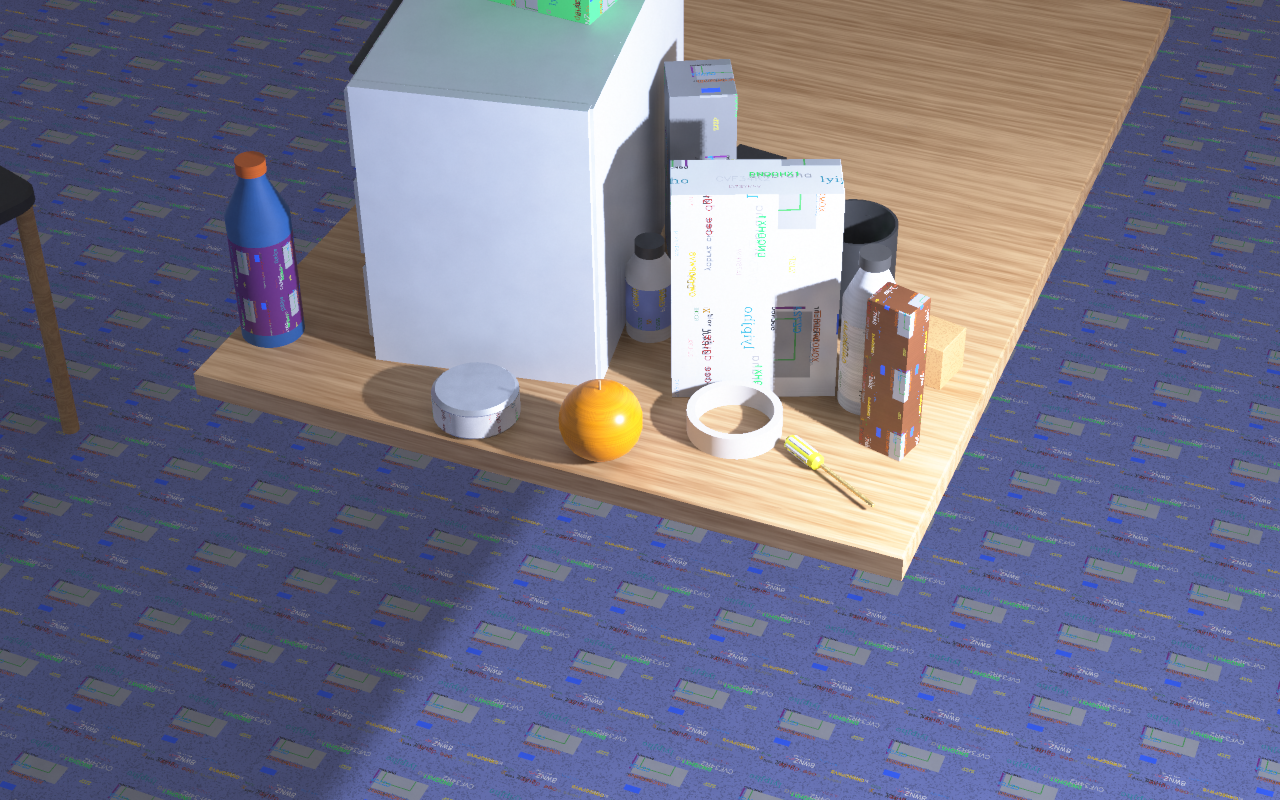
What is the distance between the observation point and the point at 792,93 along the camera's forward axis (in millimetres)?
2639

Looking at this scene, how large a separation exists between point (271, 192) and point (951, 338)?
67.8 cm

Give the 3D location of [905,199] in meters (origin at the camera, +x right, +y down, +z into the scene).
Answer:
(0.293, -0.221, 2.452)

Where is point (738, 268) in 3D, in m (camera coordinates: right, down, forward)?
(0.092, -0.123, 2.080)

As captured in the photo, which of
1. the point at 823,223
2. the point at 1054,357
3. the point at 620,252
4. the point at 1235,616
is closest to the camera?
the point at 823,223

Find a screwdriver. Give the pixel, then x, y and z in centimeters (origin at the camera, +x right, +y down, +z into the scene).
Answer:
[816,461], at (16.5, 5.7, 207.4)

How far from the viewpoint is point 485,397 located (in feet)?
6.96

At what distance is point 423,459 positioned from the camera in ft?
11.71

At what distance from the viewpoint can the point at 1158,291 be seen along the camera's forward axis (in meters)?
3.91

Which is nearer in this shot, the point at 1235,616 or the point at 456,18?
the point at 456,18

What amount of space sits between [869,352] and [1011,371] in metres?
1.74

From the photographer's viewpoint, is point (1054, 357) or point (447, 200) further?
point (1054, 357)

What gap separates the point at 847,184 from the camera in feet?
8.13

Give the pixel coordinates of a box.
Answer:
(894, 370)

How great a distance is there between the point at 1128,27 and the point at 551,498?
3.978ft

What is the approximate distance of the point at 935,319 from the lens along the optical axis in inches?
86.22

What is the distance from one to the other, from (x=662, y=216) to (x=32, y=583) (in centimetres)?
141.5

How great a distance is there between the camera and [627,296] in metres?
2.23

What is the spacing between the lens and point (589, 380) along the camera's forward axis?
2087 millimetres
